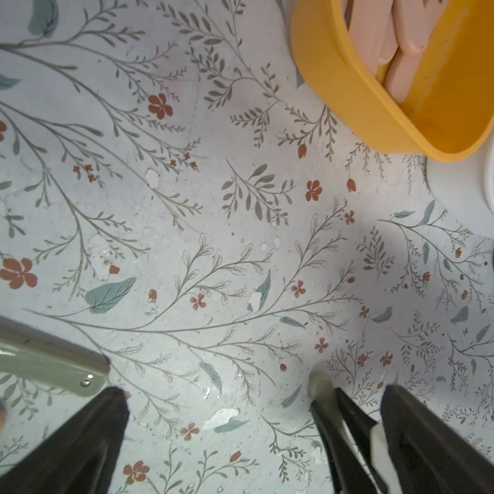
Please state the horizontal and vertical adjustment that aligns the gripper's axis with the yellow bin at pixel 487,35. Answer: right: 7.3 inches, then up: 5.1 inches
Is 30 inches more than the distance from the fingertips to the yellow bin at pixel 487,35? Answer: yes
